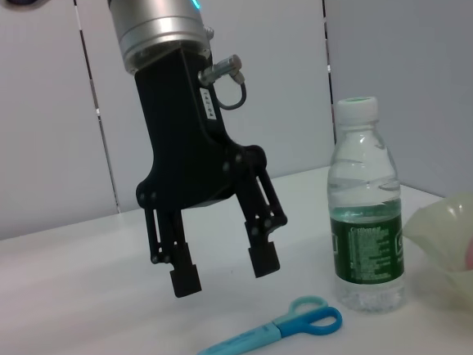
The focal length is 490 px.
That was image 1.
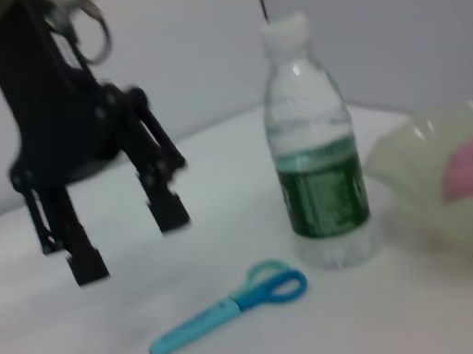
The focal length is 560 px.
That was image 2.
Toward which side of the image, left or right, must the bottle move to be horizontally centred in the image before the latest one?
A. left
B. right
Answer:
A. left
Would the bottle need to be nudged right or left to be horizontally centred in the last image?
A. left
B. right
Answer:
A. left
